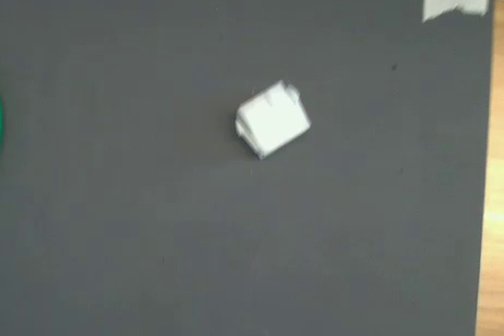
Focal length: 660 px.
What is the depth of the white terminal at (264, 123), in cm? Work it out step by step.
Actual span ≈ 3.0 cm
Endpoints: (242, 137), (299, 102)
Span in the image = sqrt((299 - 242)^2 + (137 - 102)^2) = 67 px
Depth = focal length * actual span / span in the image = 660 * 3.0 / 67 = 29.6 cm
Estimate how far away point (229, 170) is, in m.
0.31
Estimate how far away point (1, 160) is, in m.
0.30
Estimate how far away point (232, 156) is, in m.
0.31
